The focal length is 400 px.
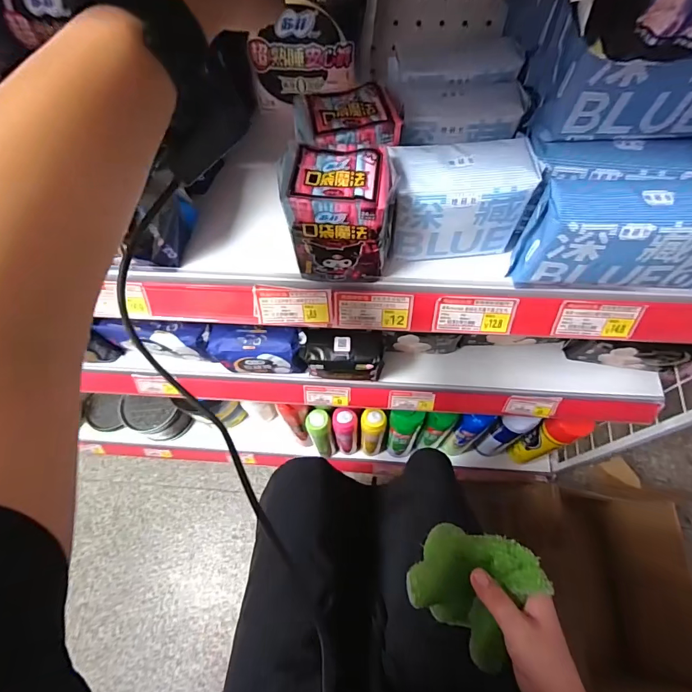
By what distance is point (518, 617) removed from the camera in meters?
0.34

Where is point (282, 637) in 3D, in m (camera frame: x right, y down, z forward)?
(-0.073, 0.337, 0.457)

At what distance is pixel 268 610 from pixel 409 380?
361 mm

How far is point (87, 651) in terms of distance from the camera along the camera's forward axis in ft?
2.92

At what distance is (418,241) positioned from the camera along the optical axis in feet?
1.16

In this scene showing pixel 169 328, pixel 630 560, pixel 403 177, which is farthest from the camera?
pixel 630 560

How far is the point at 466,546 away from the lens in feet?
1.32

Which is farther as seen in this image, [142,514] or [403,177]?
[142,514]

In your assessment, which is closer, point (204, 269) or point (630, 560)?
point (204, 269)

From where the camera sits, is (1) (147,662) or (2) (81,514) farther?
(2) (81,514)

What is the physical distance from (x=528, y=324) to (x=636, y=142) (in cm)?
16.2

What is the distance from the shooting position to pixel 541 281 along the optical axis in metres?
0.36

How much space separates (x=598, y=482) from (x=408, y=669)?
70.3cm

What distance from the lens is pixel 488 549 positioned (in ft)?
1.28

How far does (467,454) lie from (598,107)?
2.632 ft

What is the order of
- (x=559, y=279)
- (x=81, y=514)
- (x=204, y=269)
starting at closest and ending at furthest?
1. (x=559, y=279)
2. (x=204, y=269)
3. (x=81, y=514)

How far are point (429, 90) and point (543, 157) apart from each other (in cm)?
11.5

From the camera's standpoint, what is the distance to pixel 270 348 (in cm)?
55.4

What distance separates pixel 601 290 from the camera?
0.36 m

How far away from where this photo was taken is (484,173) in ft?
1.03

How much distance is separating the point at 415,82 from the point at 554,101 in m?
0.13

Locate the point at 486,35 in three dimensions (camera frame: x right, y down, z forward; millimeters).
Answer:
(154, -338, 448)

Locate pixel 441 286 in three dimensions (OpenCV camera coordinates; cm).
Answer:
(9.3, -5.7, 39.1)
